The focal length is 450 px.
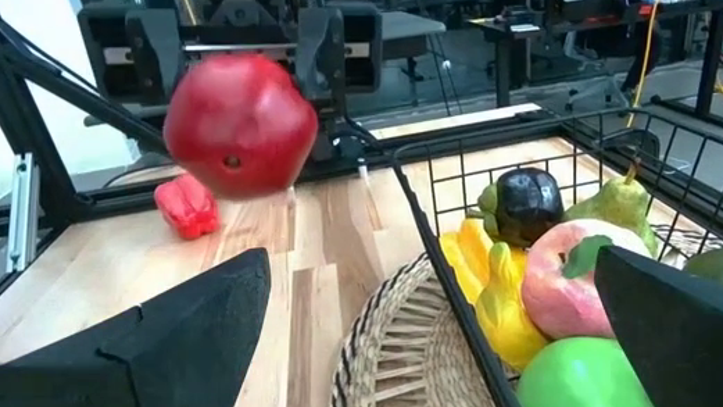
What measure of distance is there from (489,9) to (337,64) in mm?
3458

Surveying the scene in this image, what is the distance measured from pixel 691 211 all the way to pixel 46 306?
656mm

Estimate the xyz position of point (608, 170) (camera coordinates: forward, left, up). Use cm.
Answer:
(53.5, -30.8, 4.1)

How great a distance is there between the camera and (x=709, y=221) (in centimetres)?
40.6

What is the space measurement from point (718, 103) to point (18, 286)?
3.613 m

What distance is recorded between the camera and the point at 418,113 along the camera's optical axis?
340.0 cm

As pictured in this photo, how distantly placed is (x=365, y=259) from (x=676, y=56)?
3.973 metres

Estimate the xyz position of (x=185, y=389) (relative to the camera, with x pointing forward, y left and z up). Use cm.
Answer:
(7.5, 2.8, -3.0)

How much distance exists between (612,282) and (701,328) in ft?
0.082

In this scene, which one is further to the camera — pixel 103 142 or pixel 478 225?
pixel 103 142

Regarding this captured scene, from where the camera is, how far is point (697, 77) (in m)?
3.186

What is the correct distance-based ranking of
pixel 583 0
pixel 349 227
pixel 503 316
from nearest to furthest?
pixel 503 316, pixel 349 227, pixel 583 0

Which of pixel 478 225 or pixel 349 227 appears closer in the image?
pixel 478 225

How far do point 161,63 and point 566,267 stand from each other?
256 millimetres

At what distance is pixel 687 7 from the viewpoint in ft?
6.916

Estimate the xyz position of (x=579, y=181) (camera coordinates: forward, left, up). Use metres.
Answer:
(0.526, -0.266, 0.027)

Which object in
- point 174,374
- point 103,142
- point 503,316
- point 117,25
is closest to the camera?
point 174,374

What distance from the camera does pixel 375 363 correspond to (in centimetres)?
33.1

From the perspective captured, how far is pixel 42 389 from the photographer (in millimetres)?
49

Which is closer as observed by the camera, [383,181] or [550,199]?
[550,199]

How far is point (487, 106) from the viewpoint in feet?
10.693

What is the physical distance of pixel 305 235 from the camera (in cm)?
51.8

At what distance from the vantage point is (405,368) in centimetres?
32.2
